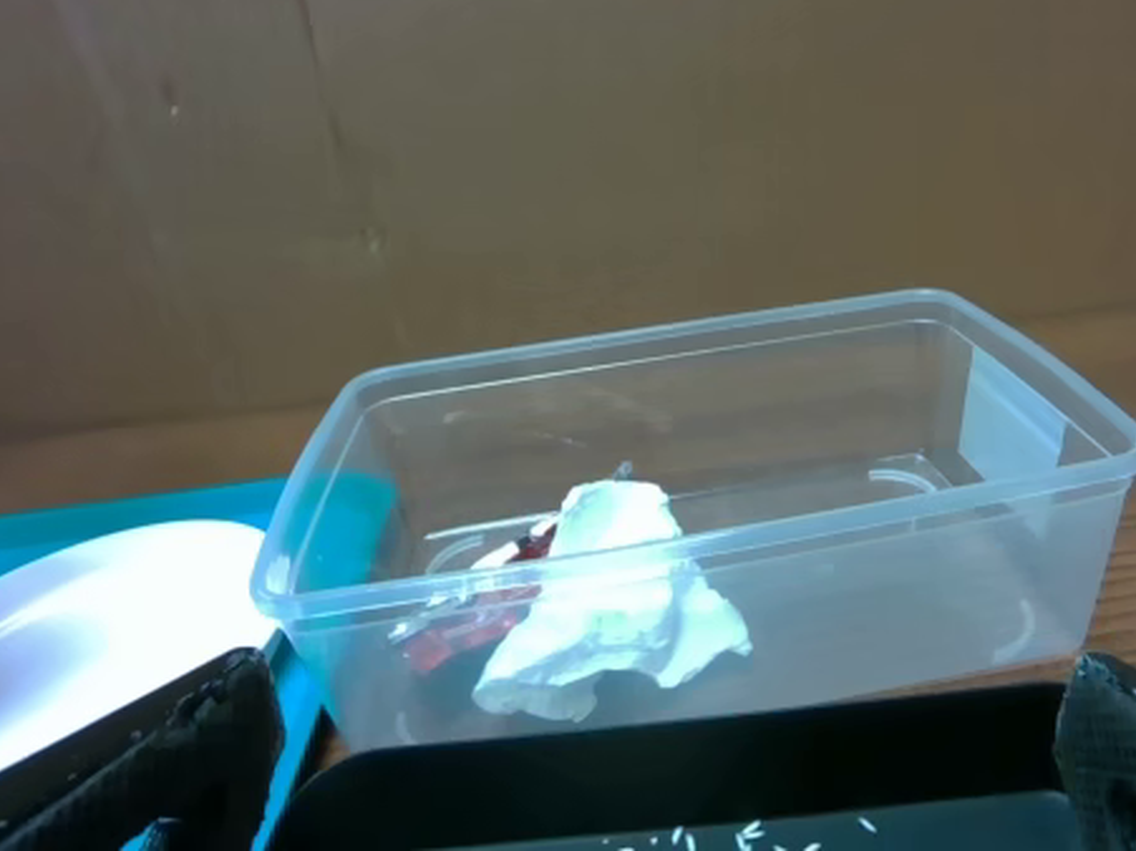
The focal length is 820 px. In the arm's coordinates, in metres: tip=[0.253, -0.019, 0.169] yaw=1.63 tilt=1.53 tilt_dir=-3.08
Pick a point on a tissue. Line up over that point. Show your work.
Tissue: pixel (610, 603)
Where the gripper would land: below the image
Offset right in the image ≈ -0.030 m
Offset up in the image ≈ 0.149 m
Image right, in the arm's axes = (cos(yaw), sin(yaw)) = (cos(1.63), sin(1.63)) = (-0.059, 0.998)
Image up, in the arm's axes = (-sin(yaw), cos(yaw)) = (-0.998, -0.059)
Move = offset right × image right + offset up × image up = -0.030 × (-0.059, 0.998) + 0.149 × (-0.998, -0.059) = (-0.147, -0.039) m
Goal = tip + move = (0.253, -0.019) + (-0.147, -0.039) = (0.106, -0.058) m
Distance to move = √((-0.147)² + (-0.039)²) = 0.152 m
Lined up before moving (within 0.02 m)? 0.152 ≥ 0.02, so no
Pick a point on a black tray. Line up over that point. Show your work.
Black tray: pixel (698, 764)
Where the gripper would land: below the image
Offset right in the image ≈ -0.005 m
Offset up in the image ≈ 0.117 m
Image right, in the arm's axes = (cos(yaw), sin(yaw)) = (cos(1.63), sin(1.63)) = (-0.059, 0.998)
Image up, in the arm's axes = (-sin(yaw), cos(yaw)) = (-0.998, -0.059)
Move = offset right × image right + offset up × image up = -0.005 × (-0.059, 0.998) + 0.117 × (-0.998, -0.059) = (-0.116, -0.012) m
Goal = tip + move = (0.253, -0.019) + (-0.116, -0.012) = (0.137, -0.031) m
Distance to move = √((-0.116)² + (-0.012)²) = 0.117 m
Lined up before moving (within 0.02 m)? 0.117 ≥ 0.02, so no
